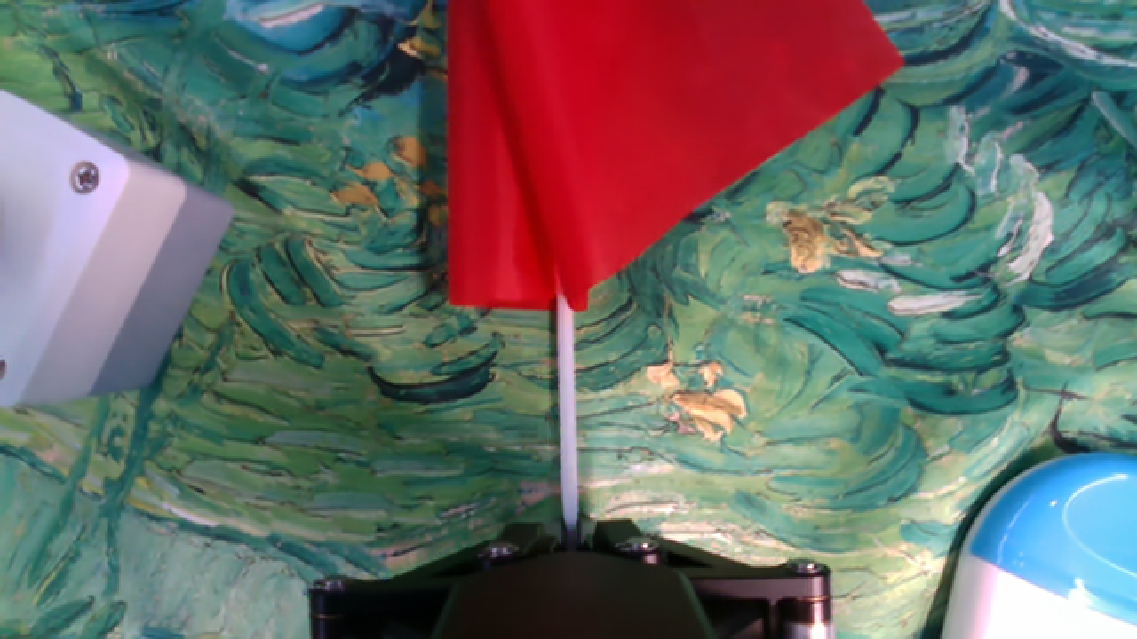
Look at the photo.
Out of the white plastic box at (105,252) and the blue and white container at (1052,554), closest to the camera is the white plastic box.
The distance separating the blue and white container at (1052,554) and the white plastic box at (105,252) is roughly 29.9 centimetres.
